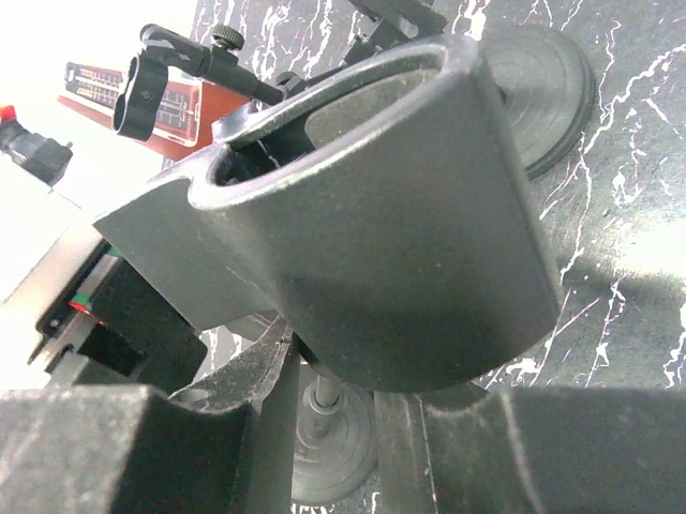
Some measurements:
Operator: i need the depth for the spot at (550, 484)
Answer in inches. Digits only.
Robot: 1.2
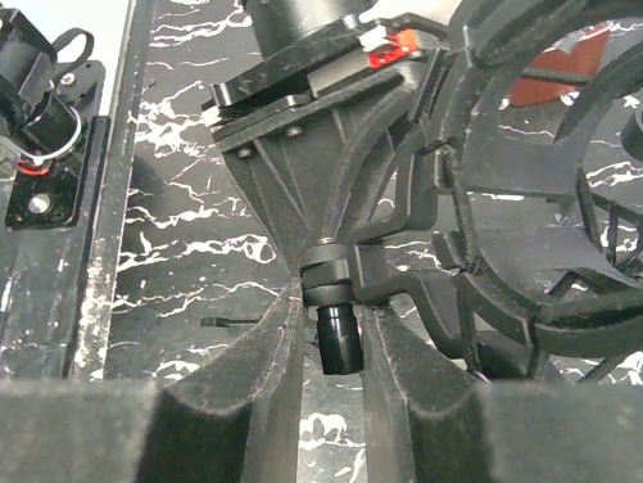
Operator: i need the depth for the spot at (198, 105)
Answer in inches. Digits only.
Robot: 20.6
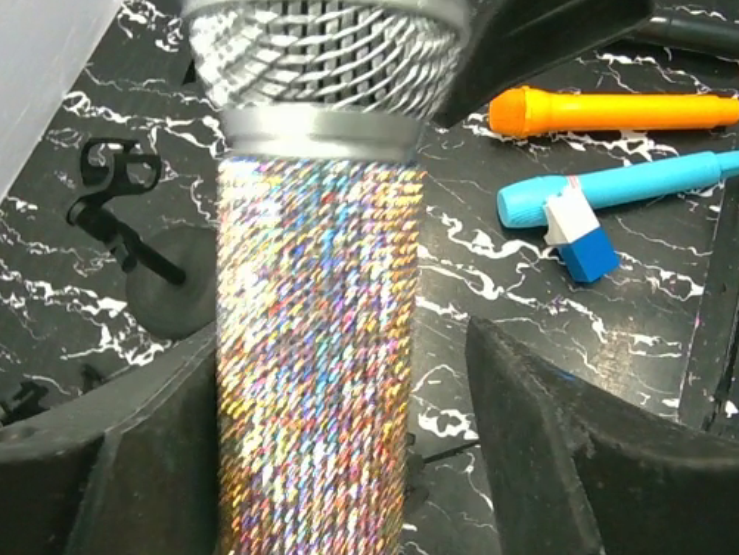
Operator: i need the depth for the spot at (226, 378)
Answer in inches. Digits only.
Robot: 4.3
